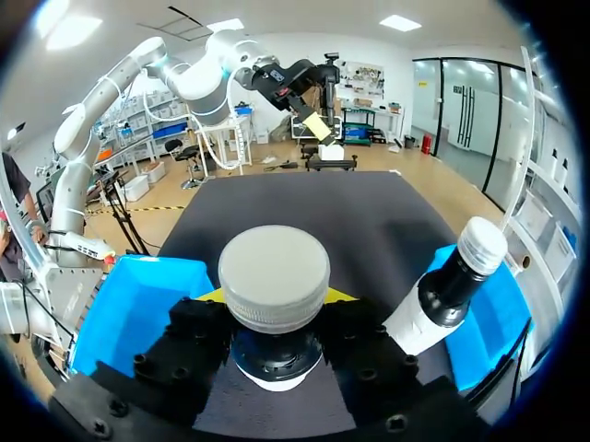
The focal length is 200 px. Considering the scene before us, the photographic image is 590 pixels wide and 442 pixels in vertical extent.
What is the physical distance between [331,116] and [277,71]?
7.172 feet

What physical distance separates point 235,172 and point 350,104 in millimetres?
2952

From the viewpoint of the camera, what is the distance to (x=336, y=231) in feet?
1.262

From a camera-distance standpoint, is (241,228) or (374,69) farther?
(374,69)

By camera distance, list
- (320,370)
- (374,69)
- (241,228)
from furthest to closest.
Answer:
(374,69) > (241,228) > (320,370)

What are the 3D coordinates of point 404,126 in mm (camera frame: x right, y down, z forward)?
(2905, -2163, 3715)

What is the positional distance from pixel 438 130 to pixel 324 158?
2939 millimetres

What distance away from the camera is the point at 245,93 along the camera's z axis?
333.7 centimetres

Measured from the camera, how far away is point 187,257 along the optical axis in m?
0.336

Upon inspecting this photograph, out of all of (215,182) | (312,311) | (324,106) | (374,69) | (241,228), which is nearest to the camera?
(312,311)

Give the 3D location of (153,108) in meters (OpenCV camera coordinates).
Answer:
(-2.780, -2.291, 2.982)

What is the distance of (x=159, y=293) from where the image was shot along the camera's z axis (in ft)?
0.843

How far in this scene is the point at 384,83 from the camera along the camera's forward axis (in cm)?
318.7

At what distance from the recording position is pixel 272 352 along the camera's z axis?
0.259ft

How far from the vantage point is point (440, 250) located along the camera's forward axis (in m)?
0.219

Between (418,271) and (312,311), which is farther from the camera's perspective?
(418,271)

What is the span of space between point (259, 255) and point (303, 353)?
0.197 ft

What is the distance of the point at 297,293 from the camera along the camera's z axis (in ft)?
0.213

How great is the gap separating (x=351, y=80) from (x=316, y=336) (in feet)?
14.881

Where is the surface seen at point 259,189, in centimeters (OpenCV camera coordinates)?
(-6.9, -7.4, 53.9)

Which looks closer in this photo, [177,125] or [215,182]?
[215,182]

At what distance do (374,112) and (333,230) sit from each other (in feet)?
13.674

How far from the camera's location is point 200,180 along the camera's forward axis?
2340 millimetres
